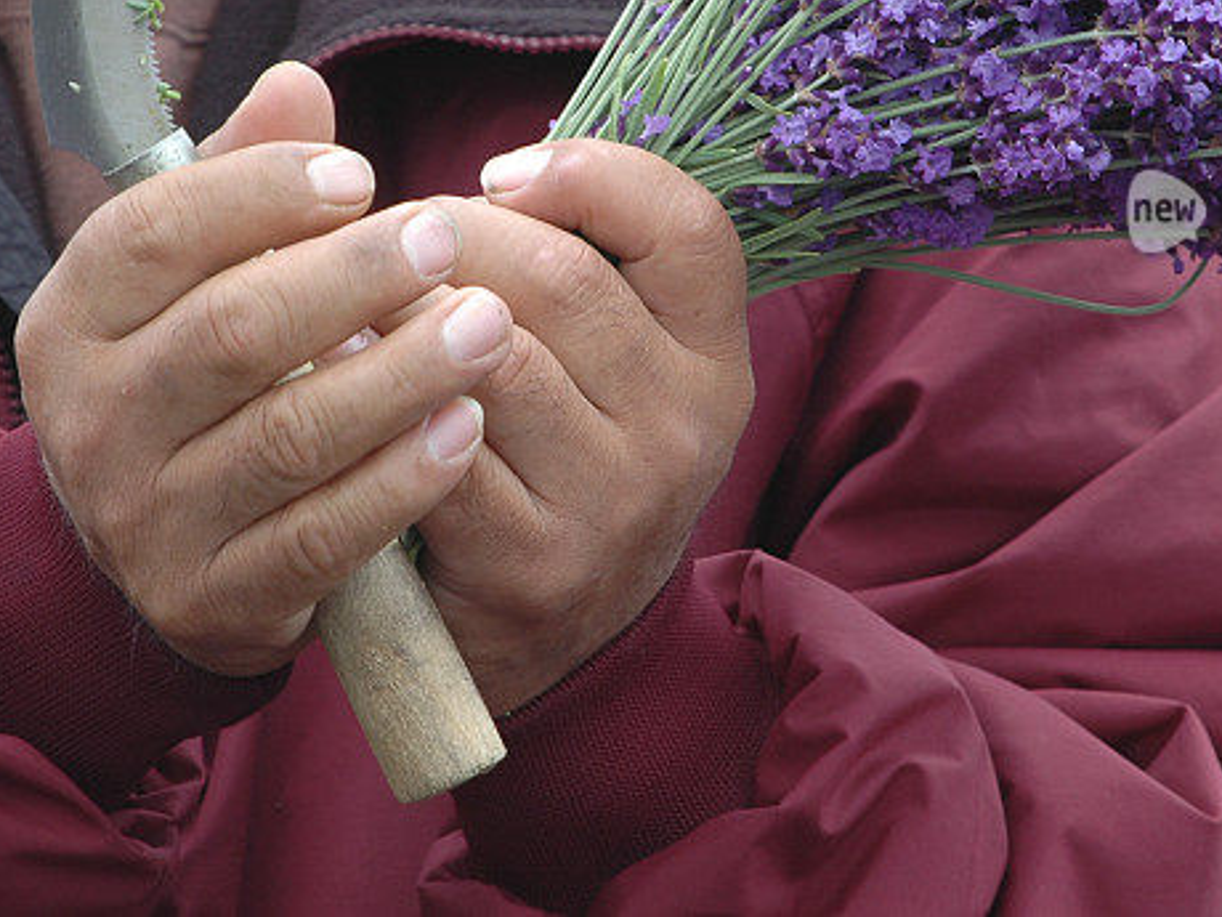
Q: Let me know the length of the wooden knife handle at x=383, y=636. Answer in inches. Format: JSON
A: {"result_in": 5.4}
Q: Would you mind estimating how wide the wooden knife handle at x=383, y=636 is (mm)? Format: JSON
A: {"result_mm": 23}
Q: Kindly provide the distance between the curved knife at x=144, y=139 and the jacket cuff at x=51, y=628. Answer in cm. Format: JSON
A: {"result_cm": 10.4}
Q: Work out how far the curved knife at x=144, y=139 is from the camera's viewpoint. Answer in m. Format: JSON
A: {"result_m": 0.717}
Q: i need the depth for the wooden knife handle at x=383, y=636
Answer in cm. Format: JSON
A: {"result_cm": 70.6}
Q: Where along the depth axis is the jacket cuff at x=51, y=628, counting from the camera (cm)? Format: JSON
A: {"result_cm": 73.7}
